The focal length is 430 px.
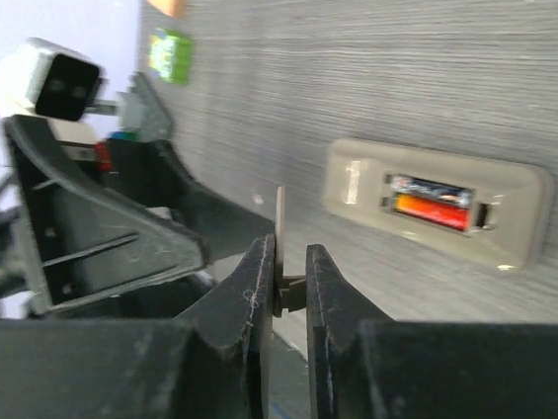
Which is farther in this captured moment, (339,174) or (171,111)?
(171,111)

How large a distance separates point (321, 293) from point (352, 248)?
0.192m

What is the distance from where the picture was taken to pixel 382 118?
25.9 centimetres

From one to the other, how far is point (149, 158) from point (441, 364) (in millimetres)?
305

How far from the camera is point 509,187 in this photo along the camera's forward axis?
18.1 centimetres

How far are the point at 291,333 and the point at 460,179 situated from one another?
0.195 meters

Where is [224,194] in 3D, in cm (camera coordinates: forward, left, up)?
(41.2, 5.1, 1.5)

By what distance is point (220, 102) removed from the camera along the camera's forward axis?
1.350 feet

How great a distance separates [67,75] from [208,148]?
0.574 feet

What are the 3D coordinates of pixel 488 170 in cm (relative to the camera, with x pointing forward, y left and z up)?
(19.0, -9.6, 1.8)

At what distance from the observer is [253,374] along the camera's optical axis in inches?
3.13

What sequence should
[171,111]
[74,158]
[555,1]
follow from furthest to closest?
[171,111], [74,158], [555,1]

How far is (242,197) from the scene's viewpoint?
38.7 cm

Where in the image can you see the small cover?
(280, 212)

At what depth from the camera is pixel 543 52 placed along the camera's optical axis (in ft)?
0.605

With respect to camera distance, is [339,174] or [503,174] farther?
[339,174]

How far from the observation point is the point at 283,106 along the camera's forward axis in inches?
13.18

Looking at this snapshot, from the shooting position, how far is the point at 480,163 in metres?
0.194
